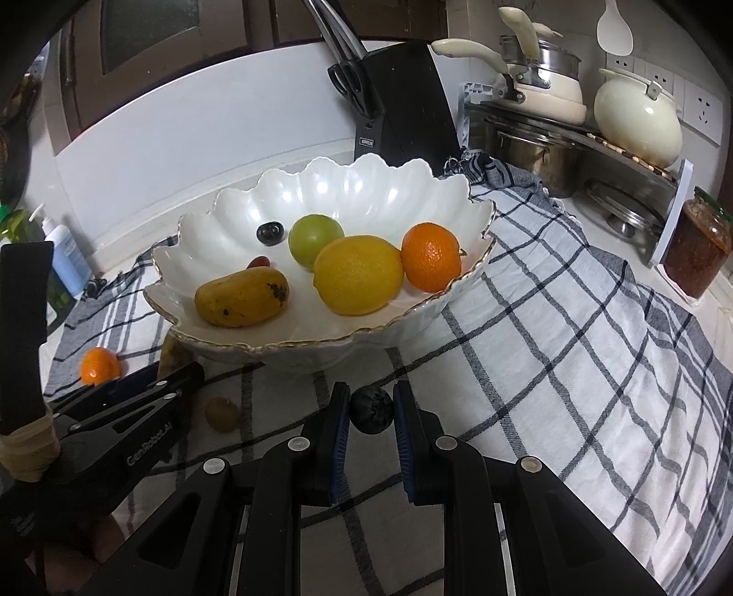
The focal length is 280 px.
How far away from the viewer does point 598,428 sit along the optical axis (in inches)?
5.22

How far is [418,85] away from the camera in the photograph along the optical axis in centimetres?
28.7

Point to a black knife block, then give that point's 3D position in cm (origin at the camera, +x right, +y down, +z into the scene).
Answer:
(402, 101), at (4.3, -28.6, 29.9)

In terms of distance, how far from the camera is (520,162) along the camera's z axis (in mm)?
355

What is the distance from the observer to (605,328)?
0.611 ft

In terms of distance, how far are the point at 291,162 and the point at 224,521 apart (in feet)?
1.551

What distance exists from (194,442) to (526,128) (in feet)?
1.788

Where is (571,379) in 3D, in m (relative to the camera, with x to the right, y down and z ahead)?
(0.144, 0.046, 0.162)

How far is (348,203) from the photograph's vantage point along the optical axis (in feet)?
1.002

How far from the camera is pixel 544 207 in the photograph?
0.317 metres

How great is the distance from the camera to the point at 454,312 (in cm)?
21.5

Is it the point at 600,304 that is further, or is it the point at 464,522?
the point at 600,304

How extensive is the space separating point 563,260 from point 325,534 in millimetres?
315

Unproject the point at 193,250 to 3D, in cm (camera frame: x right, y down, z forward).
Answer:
(-17.2, -6.3, 23.1)

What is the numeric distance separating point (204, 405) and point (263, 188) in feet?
0.817

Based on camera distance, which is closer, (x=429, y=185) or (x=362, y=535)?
(x=362, y=535)

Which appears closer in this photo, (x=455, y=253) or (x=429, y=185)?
(x=455, y=253)

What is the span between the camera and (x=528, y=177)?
1.132ft
